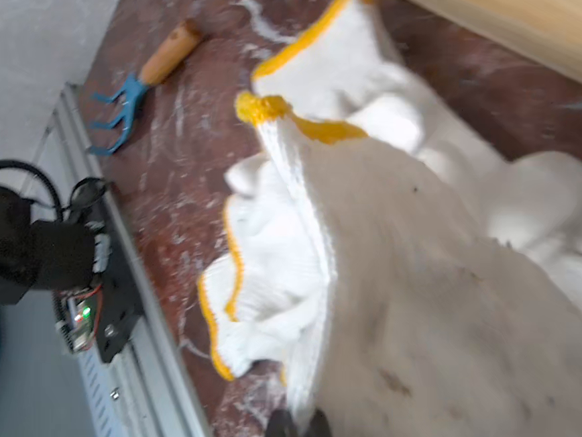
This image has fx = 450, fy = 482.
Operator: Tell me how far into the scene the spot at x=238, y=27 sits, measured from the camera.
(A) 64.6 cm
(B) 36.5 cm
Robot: (B)
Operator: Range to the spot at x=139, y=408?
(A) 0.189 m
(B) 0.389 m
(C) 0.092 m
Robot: (B)
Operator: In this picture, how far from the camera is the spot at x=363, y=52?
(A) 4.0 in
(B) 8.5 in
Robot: (B)
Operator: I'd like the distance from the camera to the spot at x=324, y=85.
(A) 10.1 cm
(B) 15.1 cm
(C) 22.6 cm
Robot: (C)
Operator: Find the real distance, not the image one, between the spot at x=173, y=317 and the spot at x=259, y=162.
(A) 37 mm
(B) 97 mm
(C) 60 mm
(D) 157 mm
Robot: (D)
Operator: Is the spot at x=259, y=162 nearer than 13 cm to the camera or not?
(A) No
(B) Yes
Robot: (A)
